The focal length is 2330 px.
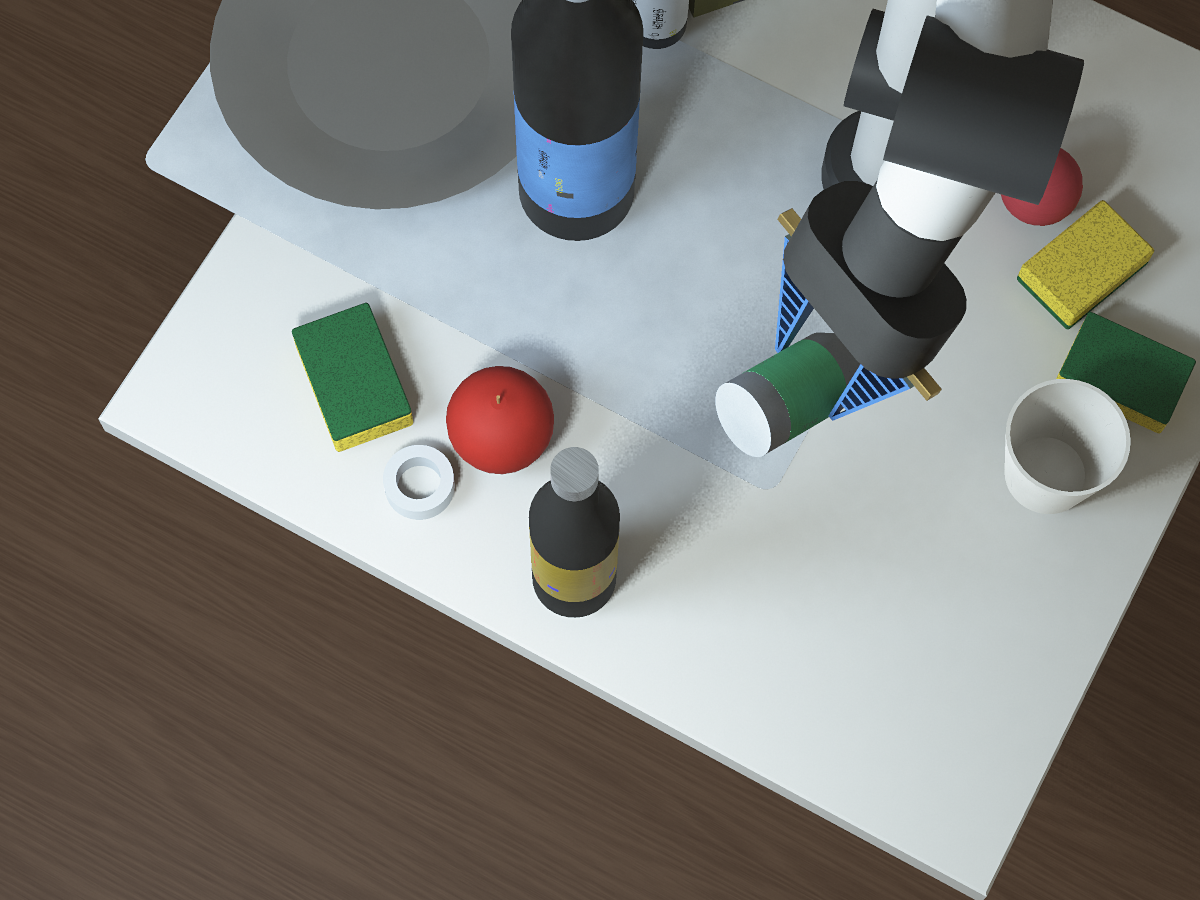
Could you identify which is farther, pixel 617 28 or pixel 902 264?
pixel 617 28

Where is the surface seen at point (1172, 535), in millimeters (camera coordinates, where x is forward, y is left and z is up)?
(2450, -603, -90)

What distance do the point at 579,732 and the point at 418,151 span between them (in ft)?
2.64

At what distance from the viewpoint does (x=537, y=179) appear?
1672mm

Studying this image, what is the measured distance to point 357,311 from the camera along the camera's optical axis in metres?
1.69

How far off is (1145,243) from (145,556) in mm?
1157

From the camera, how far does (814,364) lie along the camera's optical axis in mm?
1281

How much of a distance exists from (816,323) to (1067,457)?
0.682ft

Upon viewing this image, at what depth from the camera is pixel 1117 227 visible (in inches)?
68.06

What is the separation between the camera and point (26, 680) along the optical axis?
238.3 cm

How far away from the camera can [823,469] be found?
1687 millimetres

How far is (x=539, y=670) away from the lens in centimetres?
239.3

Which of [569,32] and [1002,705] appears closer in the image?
[569,32]

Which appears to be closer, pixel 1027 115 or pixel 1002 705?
pixel 1027 115

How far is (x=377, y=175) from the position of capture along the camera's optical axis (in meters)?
1.75

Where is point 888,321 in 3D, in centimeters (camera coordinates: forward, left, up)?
(117.4, -14.6, 6.5)

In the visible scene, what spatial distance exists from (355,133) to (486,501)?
12.26 inches

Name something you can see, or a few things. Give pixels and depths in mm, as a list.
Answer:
- sponge [1085, 264]: 1718 mm
